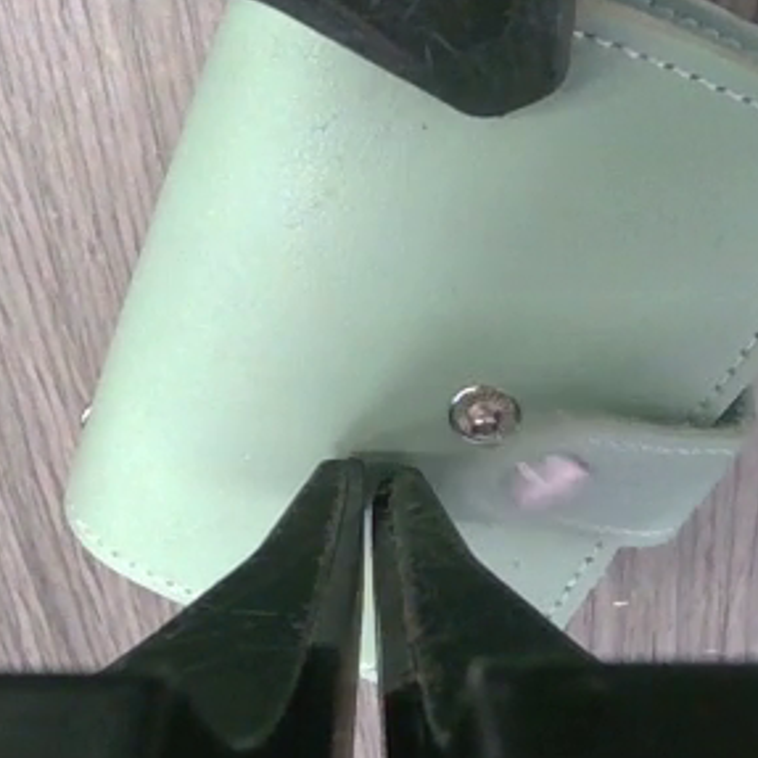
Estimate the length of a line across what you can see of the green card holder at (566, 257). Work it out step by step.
Physical size ≈ 7.7 cm
Edges: (162, 199), (751, 404)
Apparent size = √((751 - 162)² + (404 - 199)²) = 624 px
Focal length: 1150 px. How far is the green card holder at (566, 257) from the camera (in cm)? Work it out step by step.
Distance from the camera = focal length · physical size / apparent size = 1150 · 7.7 / 624 = 14.2 cm
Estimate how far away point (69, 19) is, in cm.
14.6
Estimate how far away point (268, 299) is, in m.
0.140
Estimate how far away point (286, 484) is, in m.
0.153
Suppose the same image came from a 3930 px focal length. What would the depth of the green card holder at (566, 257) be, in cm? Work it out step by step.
Distance from the camera = focal length · physical size / apparent size = 3930 · 7.7 / 624 = 48.5 cm
